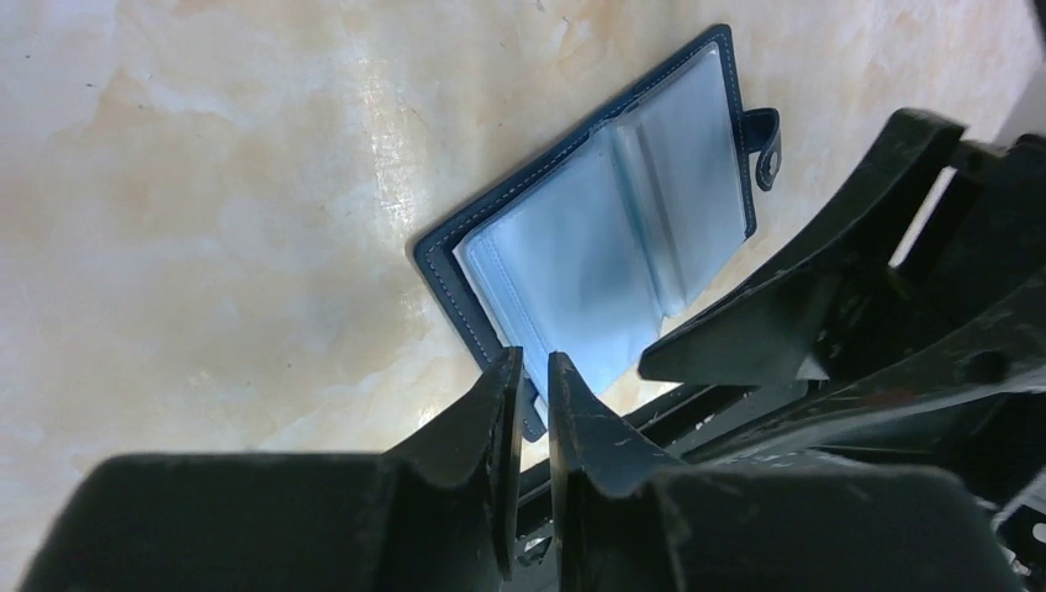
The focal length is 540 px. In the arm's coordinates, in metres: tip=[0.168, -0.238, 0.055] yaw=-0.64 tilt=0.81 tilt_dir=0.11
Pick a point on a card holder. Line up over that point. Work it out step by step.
Card holder: at (586, 249)
Going straight down, the gripper lands at: (461, 322)
Offset right in the image ≈ 0.046 m
Offset up in the image ≈ 0.020 m
Image right, in the arm's axes = (cos(yaw), sin(yaw)) = (cos(-0.64), sin(-0.64)) = (0.802, -0.597)
Image up, in the arm's axes = (-sin(yaw), cos(yaw)) = (0.597, 0.802)
Move = offset right × image right + offset up × image up = 0.046 × (0.802, -0.597) + 0.020 × (0.597, 0.802) = (0.049, -0.011) m
New position = tip + move = (0.168, -0.238) + (0.049, -0.011) = (0.217, -0.249) m
Distance to move = √(0.049² + (-0.011)²) = 0.050 m
Already lined up (within 0.02 m)? 0.050 ≥ 0.02, so no
